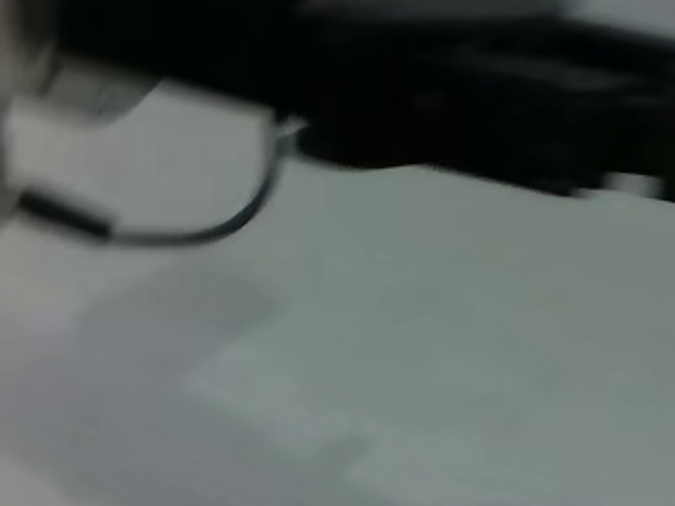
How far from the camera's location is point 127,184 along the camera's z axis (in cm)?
57.6

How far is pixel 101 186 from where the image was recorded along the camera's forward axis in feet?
1.870

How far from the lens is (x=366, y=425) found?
18.66 inches

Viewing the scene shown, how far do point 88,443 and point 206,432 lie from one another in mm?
40

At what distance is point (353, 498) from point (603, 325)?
180 mm

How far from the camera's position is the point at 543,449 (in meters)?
0.486

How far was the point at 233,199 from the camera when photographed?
23.08 inches

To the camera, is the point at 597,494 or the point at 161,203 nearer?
the point at 597,494

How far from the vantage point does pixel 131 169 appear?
58.7 cm

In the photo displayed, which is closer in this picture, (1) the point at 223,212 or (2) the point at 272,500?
(2) the point at 272,500

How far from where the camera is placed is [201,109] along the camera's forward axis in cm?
64.5

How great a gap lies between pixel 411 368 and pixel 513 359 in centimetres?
4.9

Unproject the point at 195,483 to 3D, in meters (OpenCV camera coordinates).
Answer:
(-0.047, 0.076, 0.429)

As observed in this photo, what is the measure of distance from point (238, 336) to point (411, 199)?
152mm

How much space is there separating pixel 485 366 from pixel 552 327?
51 mm

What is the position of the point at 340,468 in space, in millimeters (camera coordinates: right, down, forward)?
(1, 75, 451)

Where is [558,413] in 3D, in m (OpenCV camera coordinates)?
(0.088, 0.064, 0.507)

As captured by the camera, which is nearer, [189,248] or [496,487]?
[496,487]

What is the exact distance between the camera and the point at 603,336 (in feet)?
1.847

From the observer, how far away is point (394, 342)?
523 millimetres

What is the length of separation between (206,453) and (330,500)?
0.045 meters
